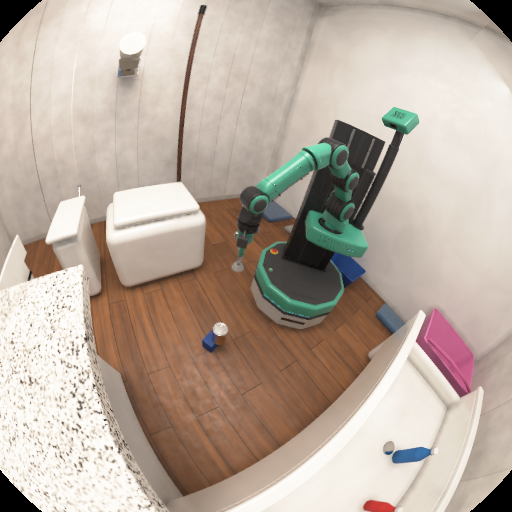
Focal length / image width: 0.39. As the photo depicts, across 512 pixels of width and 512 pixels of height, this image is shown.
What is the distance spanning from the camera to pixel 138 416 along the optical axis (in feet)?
1.897

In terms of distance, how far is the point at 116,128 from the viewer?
3.422 ft

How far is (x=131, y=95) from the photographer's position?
935mm

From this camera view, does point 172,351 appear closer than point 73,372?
No

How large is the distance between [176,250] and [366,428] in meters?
1.300

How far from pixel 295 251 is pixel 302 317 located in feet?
1.249

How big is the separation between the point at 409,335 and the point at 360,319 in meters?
0.672

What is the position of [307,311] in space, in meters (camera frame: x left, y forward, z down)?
(-0.265, 0.986, 0.286)

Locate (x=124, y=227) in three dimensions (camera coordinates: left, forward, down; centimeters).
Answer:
(65.7, 85.0, -14.2)

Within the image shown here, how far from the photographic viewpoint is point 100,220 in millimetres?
1431

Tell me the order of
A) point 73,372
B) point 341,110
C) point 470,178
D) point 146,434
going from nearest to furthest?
point 73,372
point 146,434
point 470,178
point 341,110

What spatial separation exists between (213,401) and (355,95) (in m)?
2.293

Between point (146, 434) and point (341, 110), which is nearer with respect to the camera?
point (146, 434)

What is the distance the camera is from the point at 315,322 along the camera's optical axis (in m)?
1.108

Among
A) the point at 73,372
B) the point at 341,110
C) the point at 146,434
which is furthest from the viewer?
the point at 341,110

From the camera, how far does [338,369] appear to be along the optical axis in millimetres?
969

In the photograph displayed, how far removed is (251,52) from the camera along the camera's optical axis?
1.109m

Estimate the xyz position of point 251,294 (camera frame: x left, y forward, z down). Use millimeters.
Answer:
(29, 1267, 246)

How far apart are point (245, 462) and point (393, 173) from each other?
1.959m

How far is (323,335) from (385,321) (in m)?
0.576

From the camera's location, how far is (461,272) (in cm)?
87.9

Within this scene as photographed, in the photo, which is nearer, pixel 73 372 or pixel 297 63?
pixel 73 372

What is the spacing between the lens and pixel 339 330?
46.54 inches
